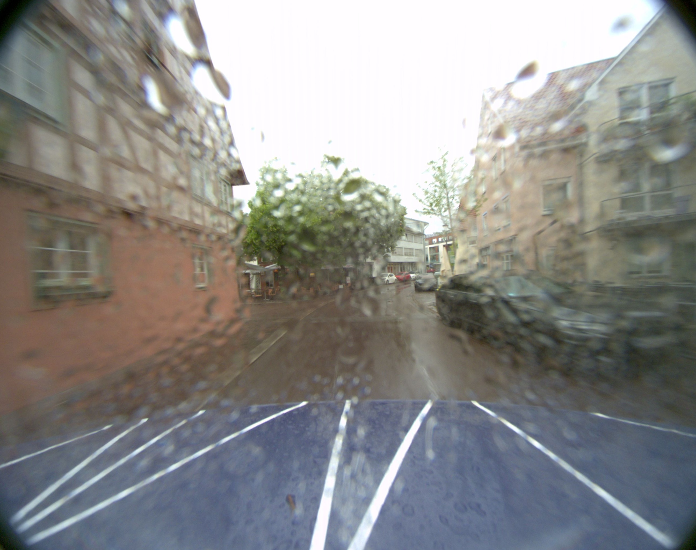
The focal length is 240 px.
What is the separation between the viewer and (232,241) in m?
9.03

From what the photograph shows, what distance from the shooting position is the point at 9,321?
3017mm

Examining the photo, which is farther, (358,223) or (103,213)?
(358,223)

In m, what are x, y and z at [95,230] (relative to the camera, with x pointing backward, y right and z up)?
(-4.15, -4.30, 0.80)

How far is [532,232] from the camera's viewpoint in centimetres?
1027

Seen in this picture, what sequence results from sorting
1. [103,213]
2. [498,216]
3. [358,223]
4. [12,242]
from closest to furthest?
[12,242] → [103,213] → [498,216] → [358,223]

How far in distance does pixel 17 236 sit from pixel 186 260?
333cm

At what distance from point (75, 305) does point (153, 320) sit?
5.39ft

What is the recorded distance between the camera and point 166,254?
19.0ft

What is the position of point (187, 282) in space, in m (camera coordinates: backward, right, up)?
(-6.45, -4.29, -0.11)

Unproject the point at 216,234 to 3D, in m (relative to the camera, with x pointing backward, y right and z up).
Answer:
(-7.85, -4.28, 1.39)

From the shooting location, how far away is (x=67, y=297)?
3.59 m

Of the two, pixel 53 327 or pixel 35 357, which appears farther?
pixel 53 327

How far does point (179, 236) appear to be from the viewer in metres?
6.14

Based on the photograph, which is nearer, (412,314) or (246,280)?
(412,314)

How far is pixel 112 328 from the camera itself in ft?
14.2

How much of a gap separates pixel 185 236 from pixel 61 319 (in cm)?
337

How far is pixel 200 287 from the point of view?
7587 millimetres

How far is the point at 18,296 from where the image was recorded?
3.11m

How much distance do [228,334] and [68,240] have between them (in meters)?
4.26

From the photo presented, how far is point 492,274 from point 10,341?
1866cm

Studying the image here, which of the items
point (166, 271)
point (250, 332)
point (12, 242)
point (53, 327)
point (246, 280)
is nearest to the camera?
point (12, 242)

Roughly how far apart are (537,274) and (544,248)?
123 cm
